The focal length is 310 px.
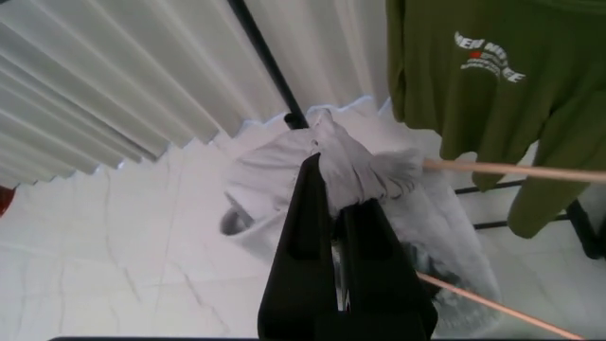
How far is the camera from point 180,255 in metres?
1.47

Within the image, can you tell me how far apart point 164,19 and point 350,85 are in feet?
2.71

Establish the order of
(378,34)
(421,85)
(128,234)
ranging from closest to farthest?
1. (421,85)
2. (378,34)
3. (128,234)

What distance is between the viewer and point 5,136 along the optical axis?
5.250 feet

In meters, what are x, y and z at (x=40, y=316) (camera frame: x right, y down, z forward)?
(-1.336, 0.746, 1.546)

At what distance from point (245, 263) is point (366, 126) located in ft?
2.76

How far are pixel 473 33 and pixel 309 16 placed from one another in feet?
2.51

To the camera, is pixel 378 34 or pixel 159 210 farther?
pixel 159 210

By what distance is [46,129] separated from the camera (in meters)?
1.56

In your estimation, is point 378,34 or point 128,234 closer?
point 378,34

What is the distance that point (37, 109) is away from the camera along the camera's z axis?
1414 millimetres

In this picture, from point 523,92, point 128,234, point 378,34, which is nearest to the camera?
point 523,92

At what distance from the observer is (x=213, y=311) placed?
128.6 cm

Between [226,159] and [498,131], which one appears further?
[226,159]

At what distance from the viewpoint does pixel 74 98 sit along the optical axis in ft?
4.45

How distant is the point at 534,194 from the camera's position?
2.042 feet

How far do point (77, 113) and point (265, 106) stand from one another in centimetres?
88.9

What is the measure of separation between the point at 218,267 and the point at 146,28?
3.327 feet

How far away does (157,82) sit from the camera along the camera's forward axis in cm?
134.5

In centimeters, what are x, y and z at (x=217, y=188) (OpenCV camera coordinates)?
(-43.5, 8.8, 158.5)

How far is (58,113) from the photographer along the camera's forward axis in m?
1.43

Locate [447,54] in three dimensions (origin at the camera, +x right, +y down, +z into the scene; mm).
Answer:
(274, -219, 571)

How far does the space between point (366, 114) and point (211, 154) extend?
0.87m
